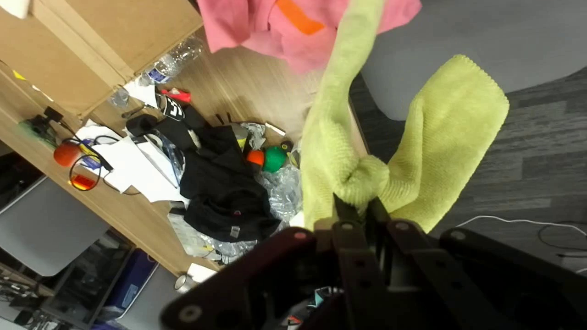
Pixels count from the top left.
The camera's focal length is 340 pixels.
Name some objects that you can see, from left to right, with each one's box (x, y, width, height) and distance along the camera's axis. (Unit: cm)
- cardboard box: [0, 0, 202, 116]; 49.9 cm
- orange ball: [53, 142, 29, 25]; 110.7 cm
- red plastic object: [69, 175, 27, 15]; 127.5 cm
- white paper sheet: [100, 137, 88, 66]; 109.9 cm
- clear plastic bag: [108, 88, 21, 20]; 92.8 cm
- white paper sheet: [124, 76, 35, 33]; 88.7 cm
- clear plastic bottle: [141, 34, 62, 51]; 73.4 cm
- red plastic object: [161, 89, 30, 14]; 87.0 cm
- black fabric garment: [180, 126, 100, 116]; 91.0 cm
- white paper sheet: [187, 263, 30, 20]; 175.4 cm
- pink cloth: [198, 0, 223, 73]; 33.1 cm
- orange ball: [246, 150, 19, 17]; 92.4 cm
- clear plastic bag: [256, 164, 47, 58]; 95.6 cm
- green ball: [263, 146, 24, 27]; 93.9 cm
- gray chair: [361, 0, 226, 120]; 77.0 cm

